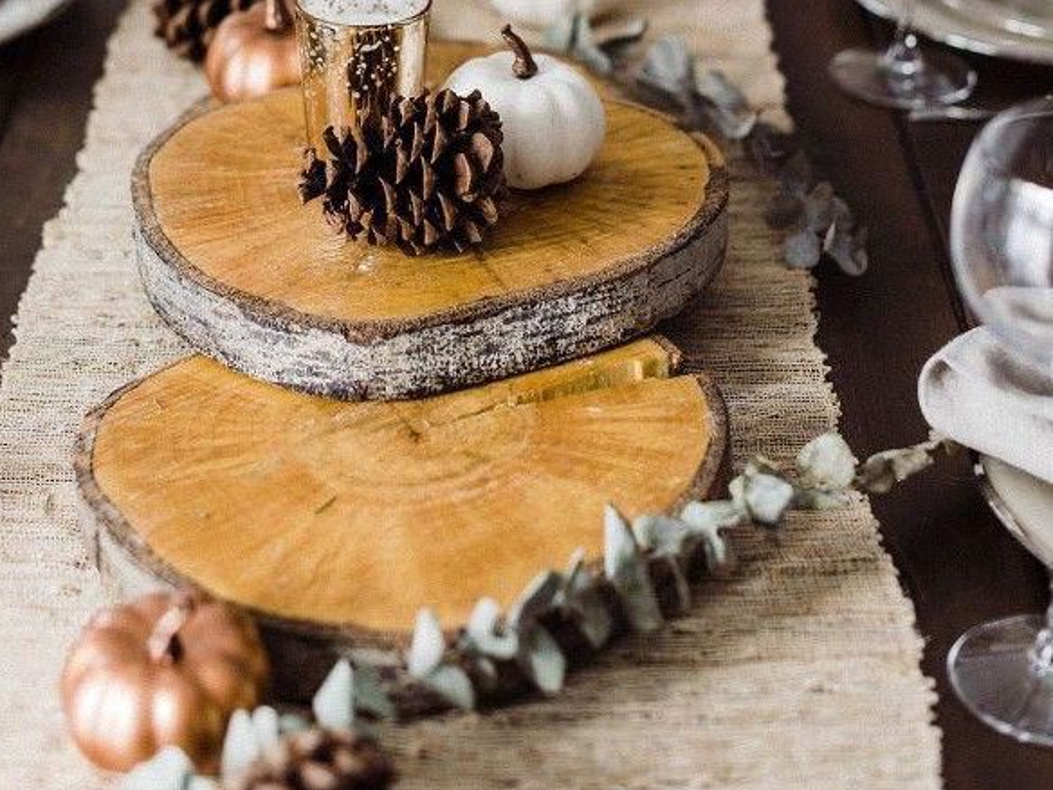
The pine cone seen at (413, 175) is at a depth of 1.33 metres.
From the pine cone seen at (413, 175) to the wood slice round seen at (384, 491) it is 0.14 metres.
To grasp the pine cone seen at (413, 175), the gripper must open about 0.07 metres.
